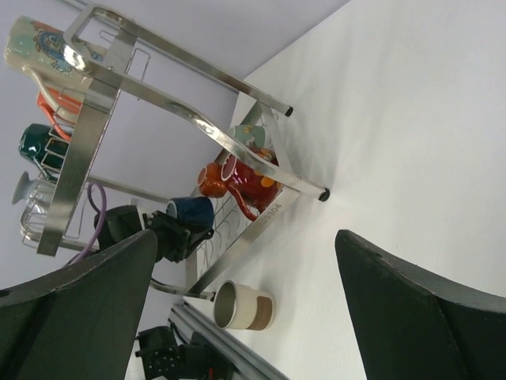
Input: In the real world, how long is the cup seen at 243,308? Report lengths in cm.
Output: The span of the cup seen at 243,308 along its longest direction is 10.5 cm.
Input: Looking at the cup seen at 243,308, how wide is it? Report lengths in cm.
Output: Measured across, the cup seen at 243,308 comes to 6.6 cm.
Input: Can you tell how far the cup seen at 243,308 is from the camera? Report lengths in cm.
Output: The distance between the camera and the cup seen at 243,308 comes out to 48.7 cm.
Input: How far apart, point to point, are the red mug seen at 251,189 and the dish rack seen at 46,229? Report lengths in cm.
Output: The red mug seen at 251,189 and the dish rack seen at 46,229 are 34.1 cm apart.
